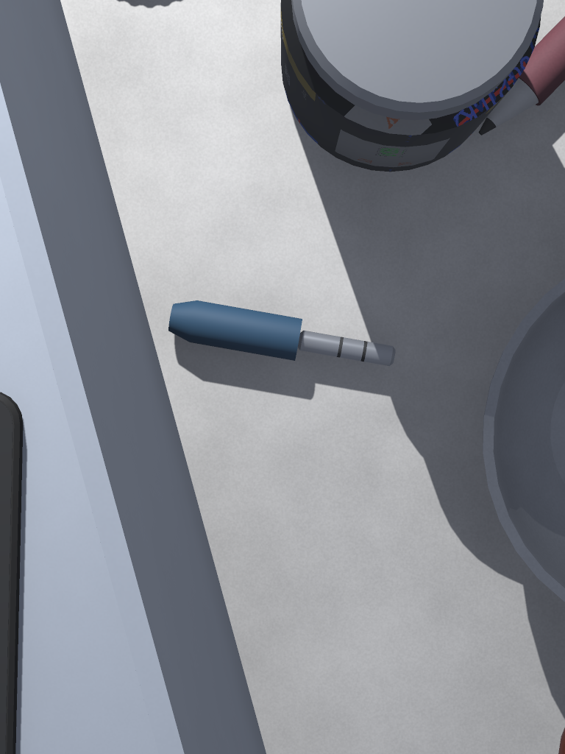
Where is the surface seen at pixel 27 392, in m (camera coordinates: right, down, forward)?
(-0.080, 0.005, 0.427)

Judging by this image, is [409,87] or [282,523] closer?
[409,87]

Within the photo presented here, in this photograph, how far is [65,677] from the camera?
1.406ft

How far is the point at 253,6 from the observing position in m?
0.43

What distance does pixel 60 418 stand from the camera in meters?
0.43

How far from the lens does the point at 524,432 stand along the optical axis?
1.373ft

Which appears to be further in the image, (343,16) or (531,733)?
(531,733)

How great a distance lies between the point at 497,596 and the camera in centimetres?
43.1

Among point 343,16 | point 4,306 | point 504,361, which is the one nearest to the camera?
point 343,16

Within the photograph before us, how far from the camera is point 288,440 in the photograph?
0.43 metres

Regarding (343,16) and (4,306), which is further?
(4,306)

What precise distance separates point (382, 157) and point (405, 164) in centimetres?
1.7

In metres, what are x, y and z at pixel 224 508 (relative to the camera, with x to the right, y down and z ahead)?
(-0.018, 0.041, 0.431)

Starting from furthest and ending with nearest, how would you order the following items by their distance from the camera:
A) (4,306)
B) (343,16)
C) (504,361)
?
(4,306) > (504,361) > (343,16)

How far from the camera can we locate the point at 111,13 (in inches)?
16.84

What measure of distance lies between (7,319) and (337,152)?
0.12 metres

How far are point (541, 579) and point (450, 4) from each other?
0.16 meters

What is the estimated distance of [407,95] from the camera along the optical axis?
1.088 ft

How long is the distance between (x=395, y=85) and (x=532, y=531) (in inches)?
5.81

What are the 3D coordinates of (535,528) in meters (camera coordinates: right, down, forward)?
(0.076, 0.045, 0.410)

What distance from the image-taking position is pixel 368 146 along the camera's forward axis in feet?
1.24

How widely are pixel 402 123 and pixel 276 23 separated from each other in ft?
0.32

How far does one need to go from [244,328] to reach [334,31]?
0.11m
